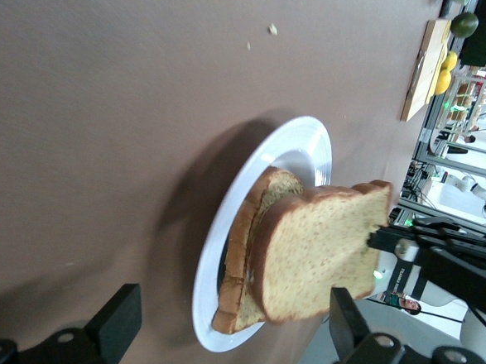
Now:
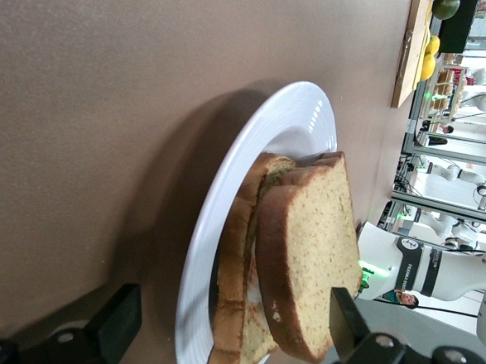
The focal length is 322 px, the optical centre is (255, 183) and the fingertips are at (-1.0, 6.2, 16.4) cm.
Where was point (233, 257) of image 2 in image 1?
[238, 245]
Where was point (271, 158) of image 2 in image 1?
[273, 171]
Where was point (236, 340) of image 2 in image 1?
[235, 305]
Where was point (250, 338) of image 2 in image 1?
[245, 306]
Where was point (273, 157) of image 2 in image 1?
[276, 171]
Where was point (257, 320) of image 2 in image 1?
[252, 294]
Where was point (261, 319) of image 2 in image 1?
[255, 294]
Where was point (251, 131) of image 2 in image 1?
[258, 156]
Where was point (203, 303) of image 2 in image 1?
[214, 275]
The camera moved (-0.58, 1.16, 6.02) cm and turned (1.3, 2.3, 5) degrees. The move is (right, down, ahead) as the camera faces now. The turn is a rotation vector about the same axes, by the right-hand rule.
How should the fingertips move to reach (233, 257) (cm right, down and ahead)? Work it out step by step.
Match in image 1: (238, 245)
Lens distortion: small
With the camera's turn undone = (238, 245) rotated by (-1.3, -2.3, -5) degrees = (231, 255)
Shift in x = 231 - 233 = -2 px, too small to triangulate
Depth by eye ≈ 18.7 cm
Right of the camera = (x - centre x) * depth / focal length = (233 - 255) * 18.7 / 322 = -1.3 cm
Down from the camera = (y - centre y) * depth / focal length = (257 - 183) * 18.7 / 322 = 4.3 cm
From the fingertips = (right, down, depth) - fingertips = (-1.3, 4.3, 18.7) - (-1.0, 6.2, 16.4) = (-0.3, -1.9, 2.3) cm
Between the fingers? no
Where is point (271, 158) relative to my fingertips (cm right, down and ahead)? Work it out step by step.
Match in image 1: (273, 171)
Lens distortion: small
With the camera's turn undone = (273, 171) rotated by (-1.3, -2.3, -5) degrees = (259, 177)
Shift in y = 177 - 158 = 19 px
Pixels from centre = 177 - 183 = -6 px
Depth = (focal length * move down - pixels from centre * move ahead) / shift = (322 * 1.16 - (-6) * 6.02) / 19 = (373.52 - (-36.12)) / 19 = 409.64 / 19 = 21.6 cm
Right of the camera = (x - centre x) * depth / focal length = (271 - 255) * 21.6 / 322 = 1.1 cm
Down from the camera = (y - centre y) * depth / focal length = (158 - 183) * 21.6 / 322 = -1.7 cm
From the fingertips = (right, down, depth) - fingertips = (1.1, -1.7, 21.6) - (-1.0, 6.2, 16.4) = (2.1, -7.9, 5.2) cm
Between the fingers? no
